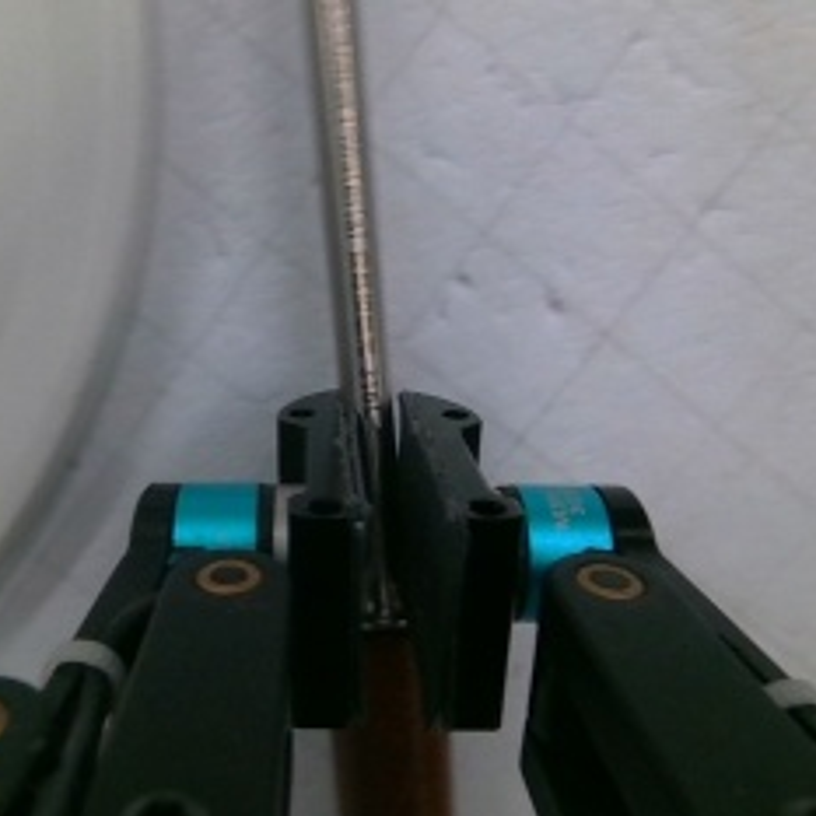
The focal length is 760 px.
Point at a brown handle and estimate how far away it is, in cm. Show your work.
Pixel: (393, 758)
Edges: (337, 737), (446, 737)
Size in the image = 446 − 337 = 109 px
True size ≈ 1.3 cm
Distance from the camera = focal length × true size / size in the image = 760 × 1.3 / 109 = 9.1 cm
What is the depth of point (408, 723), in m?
0.09
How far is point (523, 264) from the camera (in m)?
0.11
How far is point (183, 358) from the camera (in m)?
0.11
